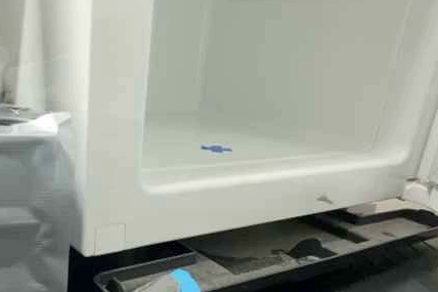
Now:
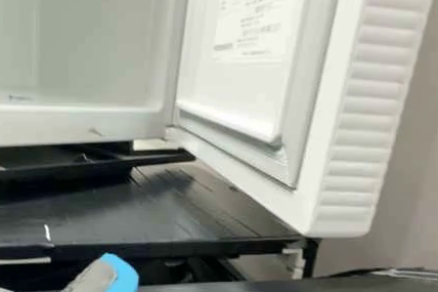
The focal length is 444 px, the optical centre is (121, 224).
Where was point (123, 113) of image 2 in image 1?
[360, 169]
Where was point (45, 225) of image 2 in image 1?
out of view
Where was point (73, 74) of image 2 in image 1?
[253, 100]
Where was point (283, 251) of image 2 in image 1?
out of view
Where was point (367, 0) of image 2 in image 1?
out of view
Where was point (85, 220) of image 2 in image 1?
out of view
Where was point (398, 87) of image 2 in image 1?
out of view
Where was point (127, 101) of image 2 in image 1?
[343, 143]
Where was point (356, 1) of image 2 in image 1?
out of view
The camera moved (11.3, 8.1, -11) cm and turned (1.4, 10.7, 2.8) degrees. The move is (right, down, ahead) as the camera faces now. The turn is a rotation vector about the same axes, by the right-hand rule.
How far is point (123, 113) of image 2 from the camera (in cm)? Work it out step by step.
In image 1: (360, 169)
Lens distortion: small
With the camera's turn undone = (360, 169) rotated by (-1.4, -10.7, -2.8) degrees = (259, 175)
Parallax in x = 259 − 123 = 136 px
Pixels from centre = 259 − 121 = 138 px
Depth = (focal length × move right − pixels from centre × move ahead) / parallax = (444 × 11.3 − 138 × (-11)) / 136 = (5017.2 − (-1518)) / 136 = 6535.2 / 136 = 48.1 cm
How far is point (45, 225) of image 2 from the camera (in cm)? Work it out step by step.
In image 1: out of view, so can't triangulate
Estimated depth ≈ 32.6 cm
